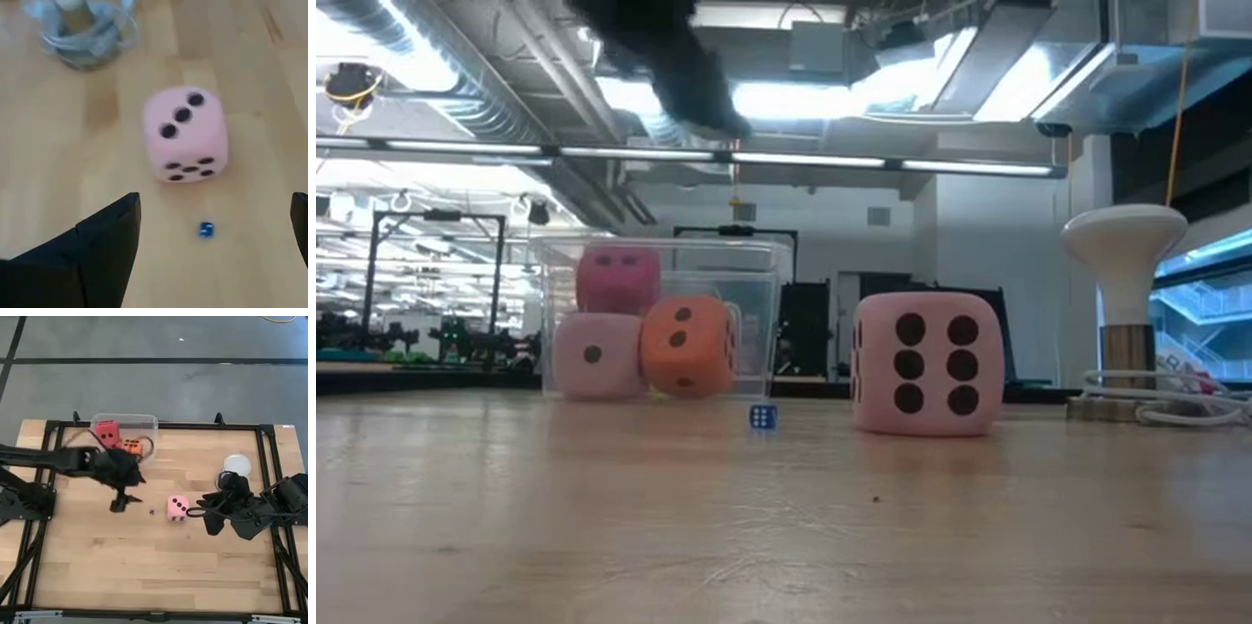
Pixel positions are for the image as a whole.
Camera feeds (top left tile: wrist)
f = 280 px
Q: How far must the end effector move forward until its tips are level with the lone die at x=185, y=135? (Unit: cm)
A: 16.2 cm.
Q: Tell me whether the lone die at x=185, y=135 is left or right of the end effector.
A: Left.
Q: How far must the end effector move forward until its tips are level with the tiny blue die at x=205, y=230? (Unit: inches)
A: 6.3 in.
